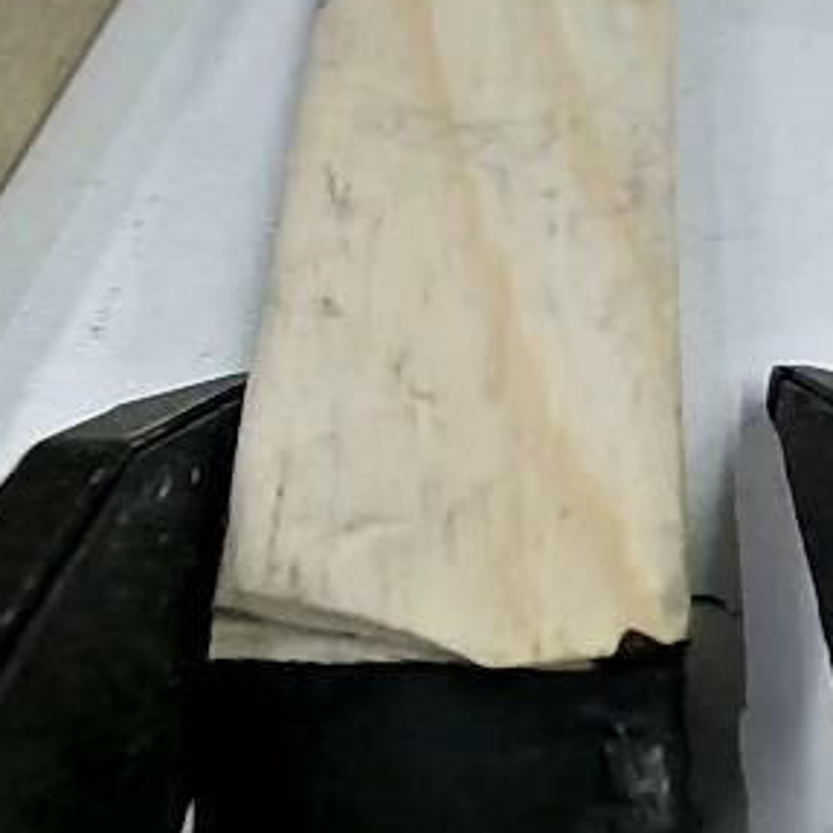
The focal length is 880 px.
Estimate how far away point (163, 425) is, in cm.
7.6
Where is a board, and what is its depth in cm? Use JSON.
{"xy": [460, 454], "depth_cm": 7.8}
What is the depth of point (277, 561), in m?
0.075
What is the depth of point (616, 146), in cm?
9.7
